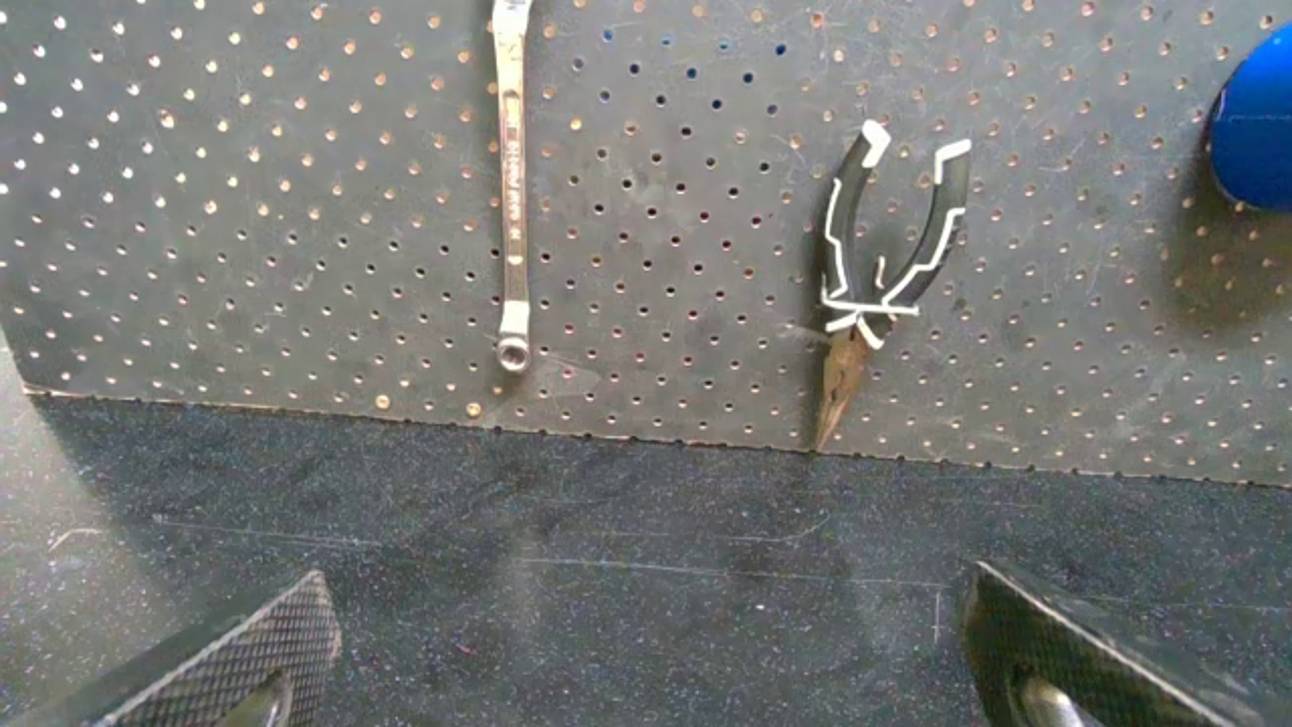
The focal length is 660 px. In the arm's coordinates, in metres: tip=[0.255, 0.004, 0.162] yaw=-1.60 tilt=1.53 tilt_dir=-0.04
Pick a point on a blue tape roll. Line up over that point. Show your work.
Blue tape roll: at (1256, 122)
Where the gripper would land: below the image
Offset right in the image: about 0.256 m
Offset up in the image: about 0.254 m
Image right, in the arm's axes = (cos(yaw), sin(yaw)) = (cos(-1.60), sin(-1.60)) = (-0.029, -1.000)
Image up, in the arm's axes = (-sin(yaw), cos(yaw)) = (1.000, -0.029)
Move = offset right * image right + offset up * image up = 0.256 * (-0.029, -1.000) + 0.254 * (1.000, -0.029) = (0.247, -0.263) m
Target = tip + move = (0.255, 0.004) + (0.247, -0.263) = (0.502, -0.259) m
Length of the move = sqrt(0.247^2 + (-0.263)^2) = 0.361 m
Lined up already (within 0.02 m)? 0.361 >= 0.02, so no
